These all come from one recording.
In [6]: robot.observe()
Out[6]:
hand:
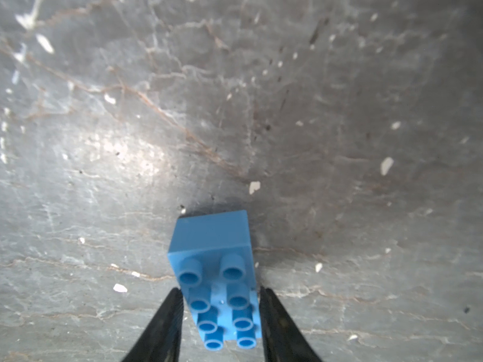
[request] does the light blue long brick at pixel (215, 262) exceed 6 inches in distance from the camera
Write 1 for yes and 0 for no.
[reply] 0
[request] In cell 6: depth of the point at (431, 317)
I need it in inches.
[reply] 5.6
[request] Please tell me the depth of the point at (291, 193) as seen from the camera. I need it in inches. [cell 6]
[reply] 3.5
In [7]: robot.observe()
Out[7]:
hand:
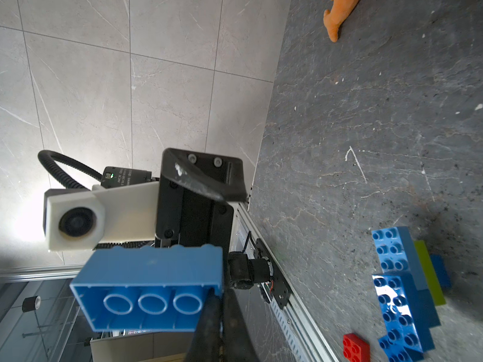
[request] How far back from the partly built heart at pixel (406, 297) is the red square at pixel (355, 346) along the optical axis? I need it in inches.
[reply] 4.5
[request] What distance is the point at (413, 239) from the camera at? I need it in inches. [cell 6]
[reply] 4.1
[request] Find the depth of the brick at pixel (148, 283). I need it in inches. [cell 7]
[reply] 3.6
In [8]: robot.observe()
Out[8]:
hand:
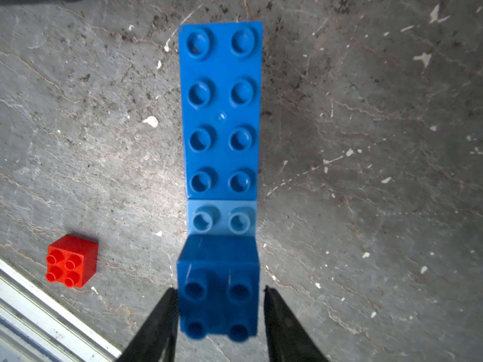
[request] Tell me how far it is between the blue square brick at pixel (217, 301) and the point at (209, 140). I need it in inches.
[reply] 2.4
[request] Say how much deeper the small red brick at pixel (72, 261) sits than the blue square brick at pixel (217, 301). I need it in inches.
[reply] 2.9
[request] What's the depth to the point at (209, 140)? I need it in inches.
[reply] 3.3
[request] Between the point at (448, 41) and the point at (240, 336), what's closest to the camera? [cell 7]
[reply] point at (240, 336)
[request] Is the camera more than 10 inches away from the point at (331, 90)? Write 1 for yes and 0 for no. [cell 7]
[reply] 1
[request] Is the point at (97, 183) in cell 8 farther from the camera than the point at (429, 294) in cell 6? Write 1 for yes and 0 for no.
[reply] 1
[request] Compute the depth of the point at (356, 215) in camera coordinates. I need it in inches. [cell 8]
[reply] 7.0
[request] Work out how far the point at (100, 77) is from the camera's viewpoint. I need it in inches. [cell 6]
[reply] 2.4
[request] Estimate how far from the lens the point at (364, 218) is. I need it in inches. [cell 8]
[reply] 7.0
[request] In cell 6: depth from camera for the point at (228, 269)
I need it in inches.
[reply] 3.1
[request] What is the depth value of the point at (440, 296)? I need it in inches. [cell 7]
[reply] 9.4
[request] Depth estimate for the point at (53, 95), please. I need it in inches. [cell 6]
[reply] 2.5
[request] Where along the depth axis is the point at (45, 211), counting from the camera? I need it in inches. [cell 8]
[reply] 6.6
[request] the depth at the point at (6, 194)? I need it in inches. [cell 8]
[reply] 6.5
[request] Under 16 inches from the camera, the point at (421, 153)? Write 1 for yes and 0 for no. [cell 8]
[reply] 1
